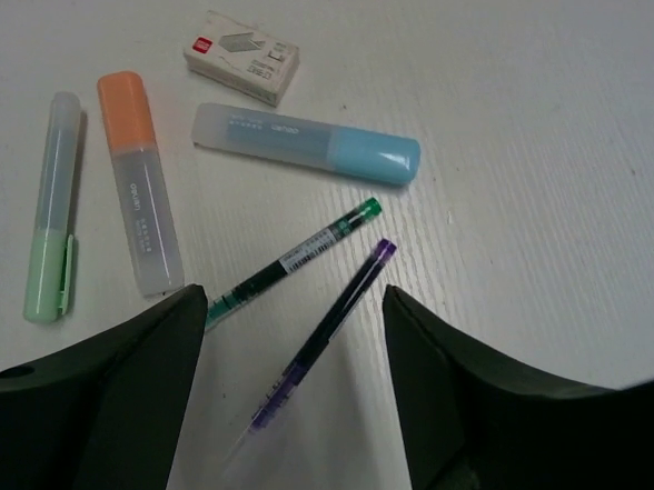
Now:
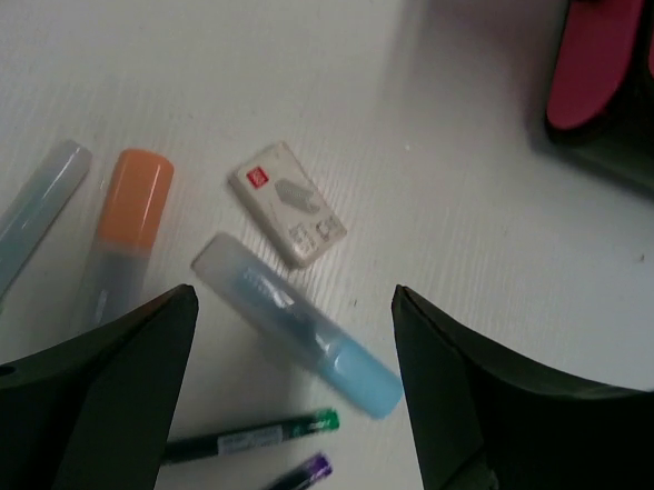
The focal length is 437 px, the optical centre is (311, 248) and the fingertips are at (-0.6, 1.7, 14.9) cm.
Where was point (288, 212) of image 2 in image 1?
[239, 56]
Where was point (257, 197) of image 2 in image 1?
[209, 59]
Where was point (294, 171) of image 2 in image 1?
[229, 26]
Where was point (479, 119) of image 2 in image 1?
out of view
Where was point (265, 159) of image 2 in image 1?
[201, 29]
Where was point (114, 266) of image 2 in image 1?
[131, 163]
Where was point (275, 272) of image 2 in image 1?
[259, 111]
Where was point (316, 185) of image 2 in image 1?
[253, 26]
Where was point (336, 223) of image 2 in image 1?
[284, 45]
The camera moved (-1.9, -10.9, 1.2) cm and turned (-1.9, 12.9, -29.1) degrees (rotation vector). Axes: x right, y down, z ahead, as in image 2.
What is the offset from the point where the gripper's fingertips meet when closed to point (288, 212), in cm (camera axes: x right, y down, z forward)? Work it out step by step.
Same point in image 1: (239, 56)
Lens distortion: small
Corrected for the turn = (239, 56) rotated by (1.9, -12.9, 29.1) degrees = (250, -5)
Disparity in y = -5 − 212 = -217 px
Pixels from centre = -5 − 248 = -253 px
Depth = (focal length × move down − pixels from centre × move ahead) / disparity = (437 × (-10.9) − (-253) × 1.2) / (-217) = (-4763.3 − (-303.6)) / (-217) = -4459.7 / (-217) = 20.6 cm
Right of the camera = (x − centre x) × depth / focal length = (288 − 311) × 20.6 / 437 = -1.1 cm
Down from the camera = (y − centre y) × depth / focal length = (212 − 248) × 20.6 / 437 = -1.7 cm
From the fingertips = (right, down, depth) − fingertips = (-1.1, -1.7, 20.6) − (-0.6, 1.7, 14.9) = (-0.5, -3.4, 5.7) cm
Is that point where the fingertips would close? no
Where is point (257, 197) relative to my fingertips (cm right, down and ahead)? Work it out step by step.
Same point in image 1: (209, 59)
Lens distortion: small
Corrected for the turn = (209, 59) rotated by (1.9, -12.9, 29.1) degrees = (220, -22)
Disparity in y = -22 − 197 = -219 px
Pixels from centre = -22 − 248 = -270 px
Depth = (focal length × move down − pixels from centre × move ahead) / disparity = (437 × (-10.9) − (-270) × 1.2) / (-219) = (-4763.3 − (-324)) / (-219) = -4439.3 / (-219) = 20.3 cm
Right of the camera = (x − centre x) × depth / focal length = (257 − 311) × 20.3 / 437 = -2.5 cm
Down from the camera = (y − centre y) × depth / focal length = (197 − 248) × 20.3 / 437 = -2.4 cm
From the fingertips = (right, down, depth) − fingertips = (-2.5, -2.4, 20.3) − (-0.6, 1.7, 14.9) = (-1.9, -4.1, 5.4) cm
Is that point where the fingertips would close? no
